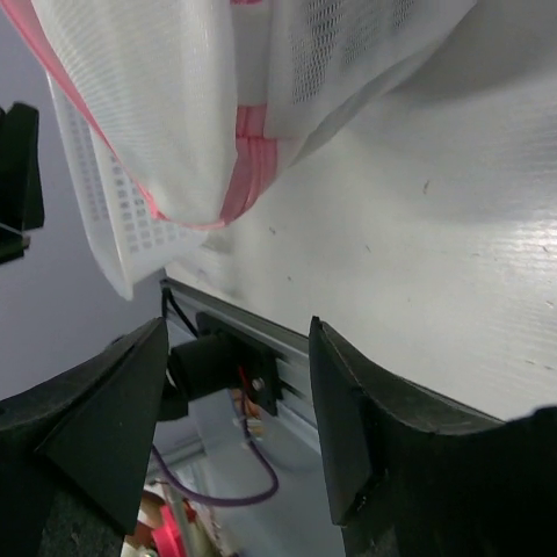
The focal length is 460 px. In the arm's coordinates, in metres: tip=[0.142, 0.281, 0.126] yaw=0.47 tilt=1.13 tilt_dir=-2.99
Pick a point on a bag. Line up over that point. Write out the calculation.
Bag: pixel (209, 93)
Going straight down, the gripper lands at: (490, 251)
Error right in the image: about -0.008 m
Error up in the image: about 0.073 m
Image right, in the arm's axes = (cos(yaw), sin(yaw)) = (cos(0.47), sin(0.47)) = (0.892, 0.453)
Image up, in the arm's axes = (-sin(yaw), cos(yaw)) = (-0.453, 0.892)
Move = error right * image right + error up * image up = -0.008 * (0.892, 0.453) + 0.073 * (-0.453, 0.892) = (-0.040, 0.061) m
Goal = tip + move = (0.142, 0.281) + (-0.040, 0.061) = (0.102, 0.342) m
Distance to move = sqrt((-0.040)^2 + 0.061^2) = 0.073 m
Lined up to begin with (within 0.02 m)? 0.073 >= 0.02, so no
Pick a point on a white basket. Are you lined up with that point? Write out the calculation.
White basket: pixel (134, 244)
Going straight down, the gripper lands at: (490, 251)
Error right in the image: about -0.275 m
Error up in the image: about -0.111 m
Image right, in the arm's axes = (cos(yaw), sin(yaw)) = (cos(0.47), sin(0.47)) = (0.892, 0.453)
Image up, in the arm's axes = (-sin(yaw), cos(yaw)) = (-0.453, 0.892)
Move = error right * image right + error up * image up = -0.275 * (0.892, 0.453) + (-0.111) * (-0.453, 0.892) = (-0.195, -0.224) m
Goal = tip + move = (0.142, 0.281) + (-0.195, -0.224) = (-0.053, 0.057) m
Distance to move = sqrt((-0.195)^2 + (-0.224)^2) = 0.297 m
Lined up (within 0.02 m)? 0.297 >= 0.02, so no
